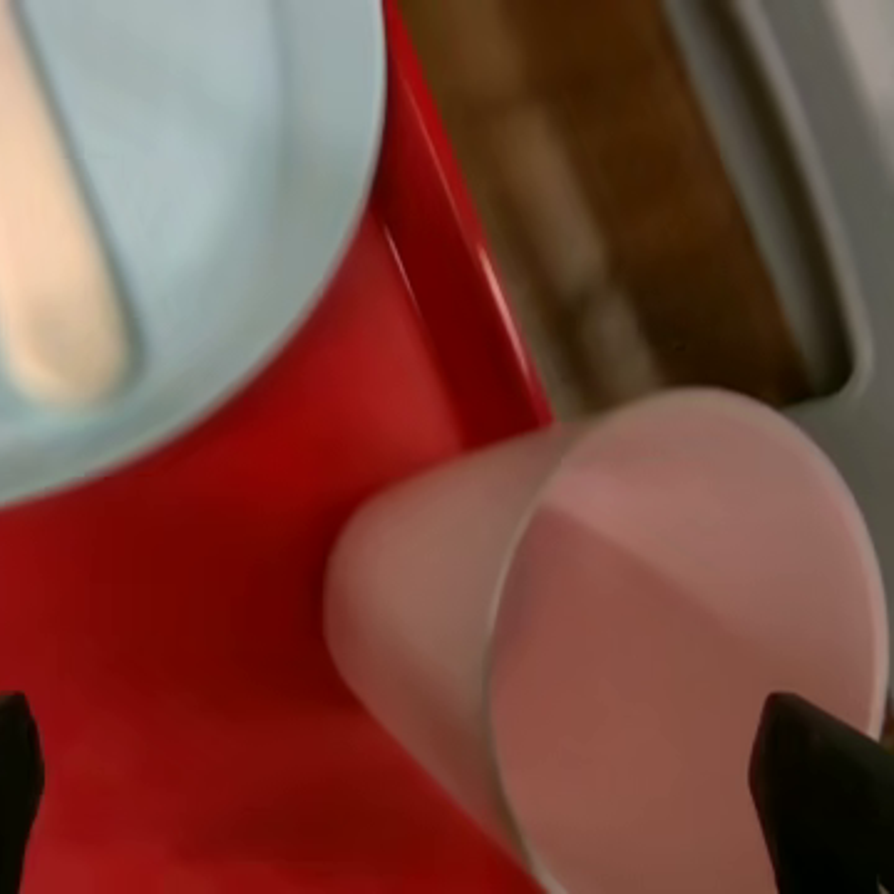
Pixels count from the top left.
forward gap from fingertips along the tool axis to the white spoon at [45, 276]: 7.6cm.
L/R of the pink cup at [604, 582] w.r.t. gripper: Right.
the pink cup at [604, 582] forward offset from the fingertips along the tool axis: 6.5cm.
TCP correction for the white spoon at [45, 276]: 6.5cm left, 3.6cm up.
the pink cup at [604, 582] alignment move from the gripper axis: 4.2cm right, 2.4cm down.
